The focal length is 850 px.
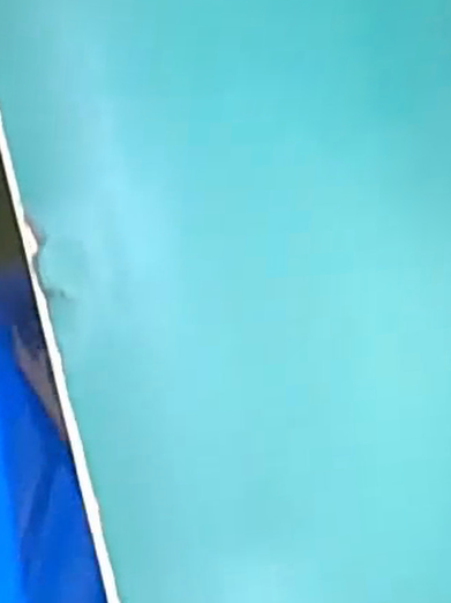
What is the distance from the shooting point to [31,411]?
0.399m

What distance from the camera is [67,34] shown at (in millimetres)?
590

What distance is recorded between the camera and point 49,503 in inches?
16.01

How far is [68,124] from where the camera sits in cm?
64.4

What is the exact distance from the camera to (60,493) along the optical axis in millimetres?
407

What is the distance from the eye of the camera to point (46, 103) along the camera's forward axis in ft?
2.081

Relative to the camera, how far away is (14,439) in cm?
40.0
